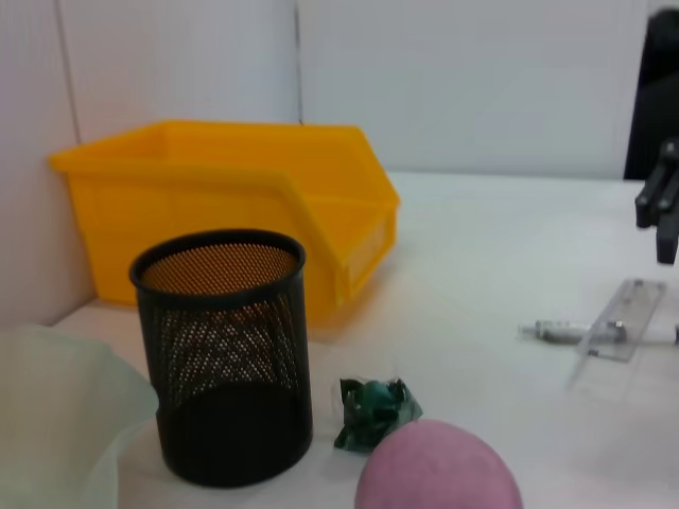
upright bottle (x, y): not in view
